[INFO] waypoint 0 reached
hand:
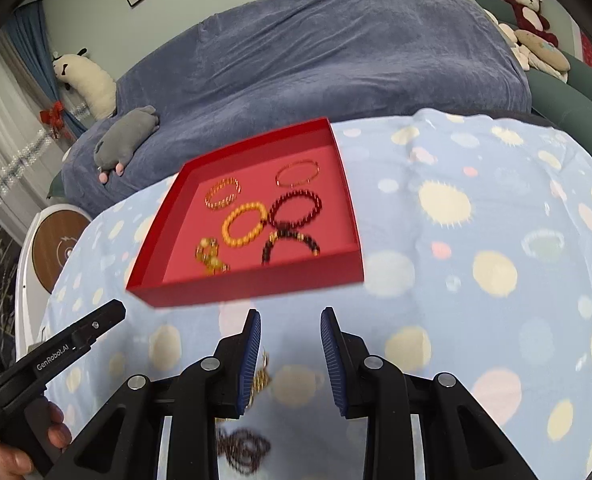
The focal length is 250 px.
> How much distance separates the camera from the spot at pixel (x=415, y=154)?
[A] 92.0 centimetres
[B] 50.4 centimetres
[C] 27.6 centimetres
C
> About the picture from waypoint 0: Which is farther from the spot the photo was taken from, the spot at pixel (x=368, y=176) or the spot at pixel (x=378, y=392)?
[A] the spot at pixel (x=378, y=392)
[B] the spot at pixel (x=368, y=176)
B
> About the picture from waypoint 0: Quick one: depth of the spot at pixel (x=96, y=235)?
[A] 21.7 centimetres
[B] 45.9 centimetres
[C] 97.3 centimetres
B
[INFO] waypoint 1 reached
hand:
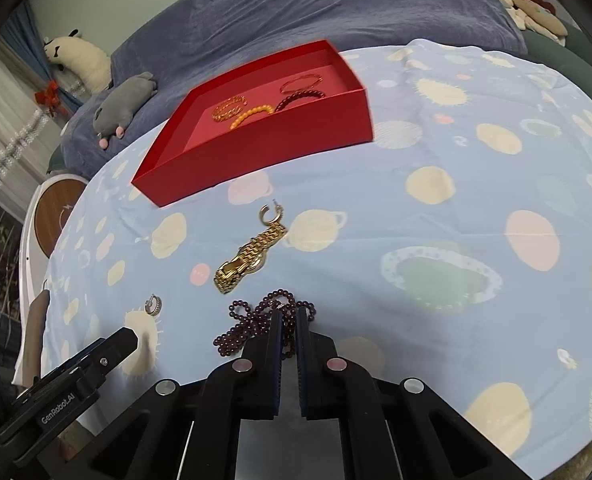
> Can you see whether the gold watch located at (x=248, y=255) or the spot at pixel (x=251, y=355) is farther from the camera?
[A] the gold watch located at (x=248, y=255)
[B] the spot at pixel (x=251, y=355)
A
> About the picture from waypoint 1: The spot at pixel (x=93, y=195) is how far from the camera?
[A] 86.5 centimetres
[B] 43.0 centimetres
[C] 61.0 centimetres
B
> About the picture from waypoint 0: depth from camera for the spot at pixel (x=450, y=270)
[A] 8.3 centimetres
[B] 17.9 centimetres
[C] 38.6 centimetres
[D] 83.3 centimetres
B
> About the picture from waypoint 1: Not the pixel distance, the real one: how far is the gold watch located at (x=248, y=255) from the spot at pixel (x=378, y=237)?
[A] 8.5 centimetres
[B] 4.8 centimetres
A
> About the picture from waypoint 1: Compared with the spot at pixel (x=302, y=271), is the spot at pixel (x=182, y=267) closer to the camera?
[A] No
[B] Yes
A
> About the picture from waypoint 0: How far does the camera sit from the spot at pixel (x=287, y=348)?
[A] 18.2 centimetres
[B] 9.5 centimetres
A
